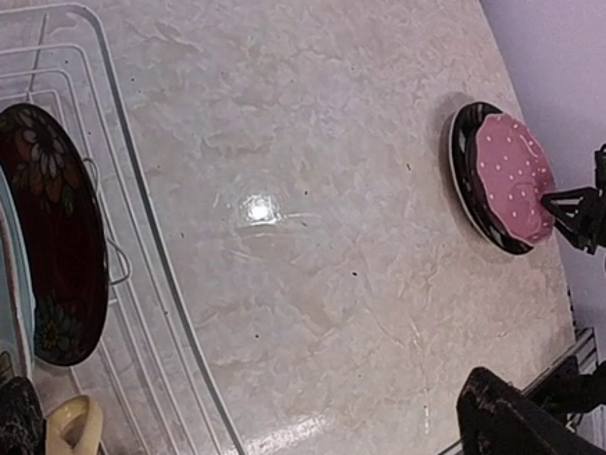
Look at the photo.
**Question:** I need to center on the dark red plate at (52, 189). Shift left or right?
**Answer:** left

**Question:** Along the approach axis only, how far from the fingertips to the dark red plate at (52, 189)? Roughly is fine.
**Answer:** 17 cm

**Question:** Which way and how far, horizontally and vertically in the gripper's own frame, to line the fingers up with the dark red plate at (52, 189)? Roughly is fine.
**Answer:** left by 11 cm, down by 4 cm

